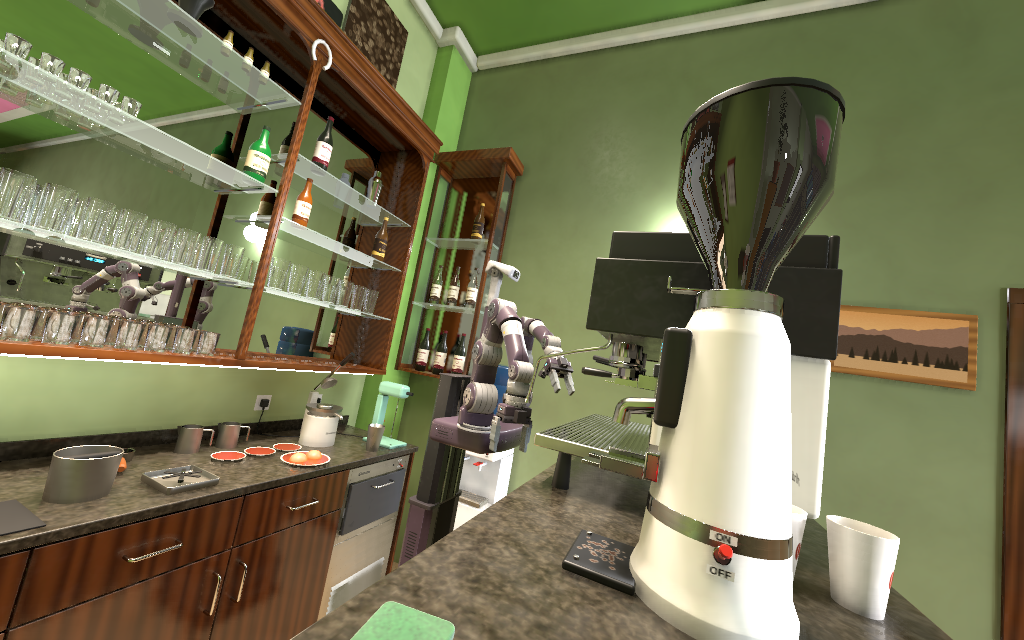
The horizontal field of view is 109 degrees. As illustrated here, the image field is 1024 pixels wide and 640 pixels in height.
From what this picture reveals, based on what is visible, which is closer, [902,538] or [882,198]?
[902,538]

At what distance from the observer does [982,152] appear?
5.805 feet

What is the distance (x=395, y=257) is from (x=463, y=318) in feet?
2.05

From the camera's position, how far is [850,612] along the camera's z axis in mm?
492

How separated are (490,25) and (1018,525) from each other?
12.879 feet

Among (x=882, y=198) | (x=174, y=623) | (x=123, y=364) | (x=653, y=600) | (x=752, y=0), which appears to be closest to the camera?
(x=653, y=600)

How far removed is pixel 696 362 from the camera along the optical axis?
464mm

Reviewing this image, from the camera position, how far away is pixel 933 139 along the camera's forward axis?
6.064 feet

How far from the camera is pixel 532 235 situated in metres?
2.60

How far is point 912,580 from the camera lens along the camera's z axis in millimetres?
1611

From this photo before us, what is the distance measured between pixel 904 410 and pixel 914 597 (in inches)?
31.21

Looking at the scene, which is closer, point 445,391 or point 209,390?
point 445,391

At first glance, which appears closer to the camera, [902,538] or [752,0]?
[902,538]

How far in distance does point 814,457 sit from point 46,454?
2.20m

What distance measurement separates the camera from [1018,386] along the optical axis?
1.58 metres

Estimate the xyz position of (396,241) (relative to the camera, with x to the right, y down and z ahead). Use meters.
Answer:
(-0.785, -0.534, 2.514)

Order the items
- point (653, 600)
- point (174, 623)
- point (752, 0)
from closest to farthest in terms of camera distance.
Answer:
point (653, 600) → point (174, 623) → point (752, 0)

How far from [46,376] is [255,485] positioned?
0.77m

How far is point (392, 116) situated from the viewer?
219.3cm

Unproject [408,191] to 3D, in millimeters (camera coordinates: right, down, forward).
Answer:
(-714, -886, 2552)

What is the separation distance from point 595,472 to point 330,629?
78.5 centimetres

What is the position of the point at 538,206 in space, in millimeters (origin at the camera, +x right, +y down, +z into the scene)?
(188, -804, 2621)

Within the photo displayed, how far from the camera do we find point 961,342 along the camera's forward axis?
1.67m
